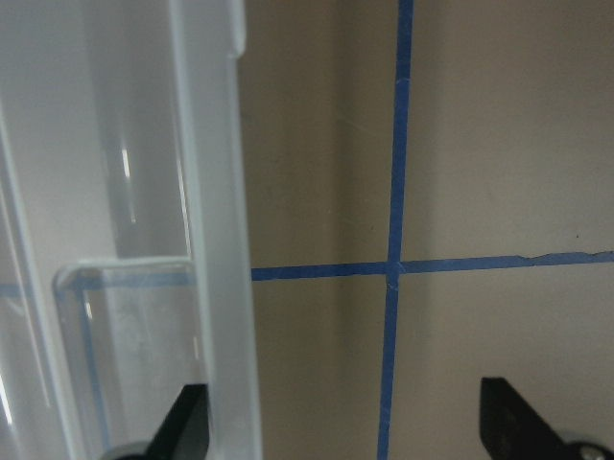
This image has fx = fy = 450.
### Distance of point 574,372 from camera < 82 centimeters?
yes

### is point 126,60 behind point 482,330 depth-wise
no

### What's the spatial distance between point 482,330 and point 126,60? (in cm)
33.3

